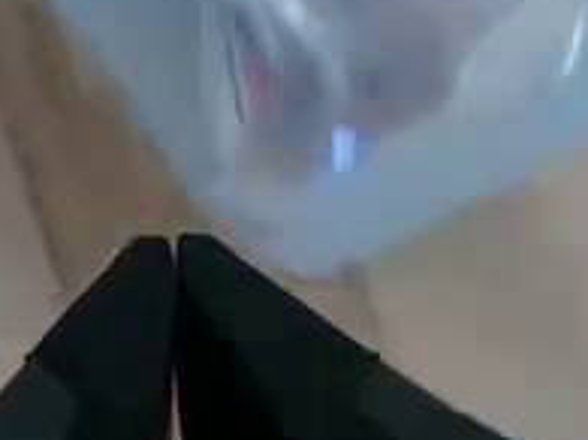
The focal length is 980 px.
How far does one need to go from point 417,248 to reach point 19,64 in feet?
0.30

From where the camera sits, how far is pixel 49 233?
0.631 ft

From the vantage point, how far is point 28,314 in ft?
0.61

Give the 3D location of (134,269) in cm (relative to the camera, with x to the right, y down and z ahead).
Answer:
(-1.6, 0.5, 9.5)

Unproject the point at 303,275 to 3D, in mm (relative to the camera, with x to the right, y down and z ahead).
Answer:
(1, 11, 200)

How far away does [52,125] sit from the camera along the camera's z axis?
0.661 feet

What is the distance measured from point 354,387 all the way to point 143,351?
0.02 m

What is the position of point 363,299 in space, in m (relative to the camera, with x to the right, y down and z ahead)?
(0.012, 0.015, 0.202)

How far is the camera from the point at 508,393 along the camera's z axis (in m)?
0.20

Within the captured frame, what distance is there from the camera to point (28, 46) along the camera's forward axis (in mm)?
208

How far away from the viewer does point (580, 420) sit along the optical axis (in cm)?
20.2

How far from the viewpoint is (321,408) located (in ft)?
0.23

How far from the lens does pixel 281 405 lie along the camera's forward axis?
2.80 inches

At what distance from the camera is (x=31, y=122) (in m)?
0.20

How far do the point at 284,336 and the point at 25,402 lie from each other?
0.076 ft

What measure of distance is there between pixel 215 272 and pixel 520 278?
0.13 metres
